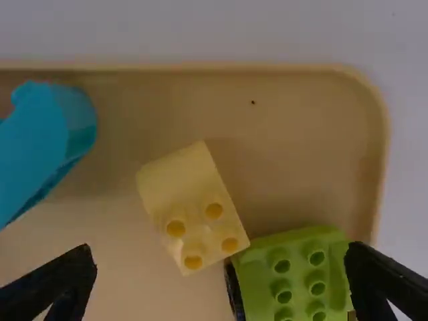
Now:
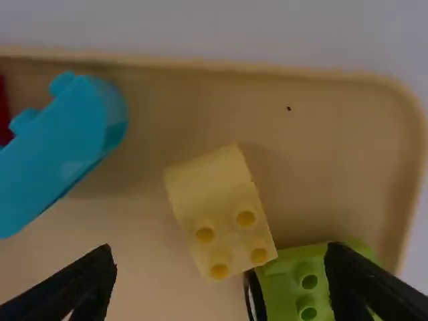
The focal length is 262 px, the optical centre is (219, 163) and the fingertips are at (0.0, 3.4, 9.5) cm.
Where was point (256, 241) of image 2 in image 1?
[226, 231]
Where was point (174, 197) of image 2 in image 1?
[145, 195]
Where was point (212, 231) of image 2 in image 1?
[183, 225]
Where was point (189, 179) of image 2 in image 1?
[158, 177]
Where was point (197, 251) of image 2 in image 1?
[170, 244]
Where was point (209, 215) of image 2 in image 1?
[179, 210]
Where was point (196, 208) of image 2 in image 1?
[166, 204]
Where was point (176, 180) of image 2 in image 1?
[147, 178]
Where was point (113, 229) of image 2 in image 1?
[92, 228]
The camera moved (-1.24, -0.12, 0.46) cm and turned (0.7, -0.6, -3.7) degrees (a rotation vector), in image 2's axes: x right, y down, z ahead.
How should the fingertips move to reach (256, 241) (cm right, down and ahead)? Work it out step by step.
In image 1: (226, 231)
Lens distortion: small
Corrected for the turn = (226, 231) rotated by (-0.7, 0.6, 3.7) degrees = (224, 235)
Shift in x = 224 - 256 = -32 px
Pixels from centre = 224 - 219 = 5 px
Depth = (focal length * move right - pixels from centre * move ahead) / shift = (262 * (-1.24) - 5 * 0.46) / (-32) = (-324.88 - 2.3) / (-32) = -327.18 / (-32) = 10.2 cm
Right of the camera = (x - centre x) * depth / focal length = (256 - 219) * 10.2 / 262 = 1.4 cm
Down from the camera = (y - centre y) * depth / focal length = (241 - 163) * 10.2 / 262 = 3.0 cm
From the fingertips = (right, down, depth) - fingertips = (1.4, 3.0, 10.2) - (0.0, 3.4, 9.5) = (1.4, -0.4, 0.7) cm
If I closed now, would that point be between the fingertips? maybe
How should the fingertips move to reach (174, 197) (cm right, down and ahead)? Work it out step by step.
In image 1: (145, 195)
Lens distortion: small
Corrected for the turn = (145, 195) rotated by (-0.7, 0.6, 3.7) degrees = (146, 193)
Shift in x = 146 - 174 = -28 px
Pixels from centre = 146 - 219 = -73 px
Depth = (focal length * move right - pixels from centre * move ahead) / shift = (262 * (-1.24) - (-73) * 0.46) / (-28) = (-324.88 - (-33.58)) / (-28) = -291.3 / (-28) = 10.4 cm
Right of the camera = (x - centre x) * depth / focal length = (174 - 219) * 10.4 / 262 = -1.8 cm
Down from the camera = (y - centre y) * depth / focal length = (197 - 163) * 10.4 / 262 = 1.3 cm
From the fingertips = (right, down, depth) - fingertips = (-1.8, 1.3, 10.4) - (0.0, 3.4, 9.5) = (-1.8, -2.1, 0.9) cm
If I closed now, would that point be between the fingertips? no
